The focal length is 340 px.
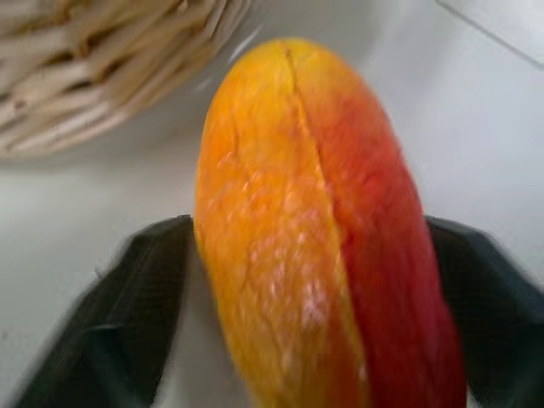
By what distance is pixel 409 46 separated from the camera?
0.493 ft

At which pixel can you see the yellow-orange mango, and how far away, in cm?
[315, 229], 5.7 cm

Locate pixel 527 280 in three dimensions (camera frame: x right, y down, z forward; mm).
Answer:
(49, 15, 62)

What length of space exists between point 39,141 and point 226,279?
3.19 inches

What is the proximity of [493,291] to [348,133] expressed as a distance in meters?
0.04

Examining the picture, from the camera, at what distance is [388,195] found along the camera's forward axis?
6.3 cm

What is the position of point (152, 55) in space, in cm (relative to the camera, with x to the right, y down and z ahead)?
(-3.3, -4.2, 9.4)

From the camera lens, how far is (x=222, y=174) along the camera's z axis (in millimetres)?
69

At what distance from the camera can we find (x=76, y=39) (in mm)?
76

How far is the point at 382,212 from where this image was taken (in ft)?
0.20

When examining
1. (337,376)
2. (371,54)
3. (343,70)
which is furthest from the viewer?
(371,54)

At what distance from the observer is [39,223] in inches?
3.99

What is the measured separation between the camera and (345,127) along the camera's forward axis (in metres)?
0.07

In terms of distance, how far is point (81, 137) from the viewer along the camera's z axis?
105 millimetres

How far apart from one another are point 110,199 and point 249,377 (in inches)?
2.83

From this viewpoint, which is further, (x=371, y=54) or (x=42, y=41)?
(x=371, y=54)

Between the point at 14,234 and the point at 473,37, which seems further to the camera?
the point at 473,37

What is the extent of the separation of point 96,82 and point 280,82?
5.2 centimetres
